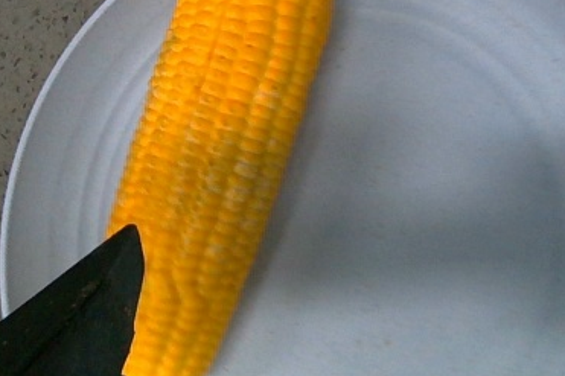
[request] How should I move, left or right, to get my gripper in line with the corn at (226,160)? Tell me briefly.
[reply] Going by the photo, left.
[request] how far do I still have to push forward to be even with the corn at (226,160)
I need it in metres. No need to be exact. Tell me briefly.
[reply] Roughly 0.07 m.
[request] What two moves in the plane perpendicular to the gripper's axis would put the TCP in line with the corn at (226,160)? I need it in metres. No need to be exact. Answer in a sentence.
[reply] Move 0.04 m to the left and 0.03 m down.
